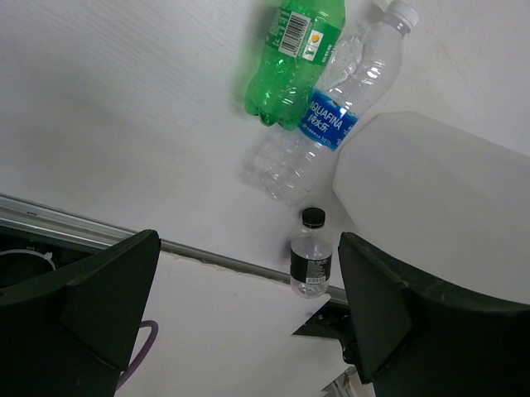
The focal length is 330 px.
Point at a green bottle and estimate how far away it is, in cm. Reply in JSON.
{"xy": [306, 28], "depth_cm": 25.9}
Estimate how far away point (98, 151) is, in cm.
32.0
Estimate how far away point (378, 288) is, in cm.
10.0
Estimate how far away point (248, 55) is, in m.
0.31
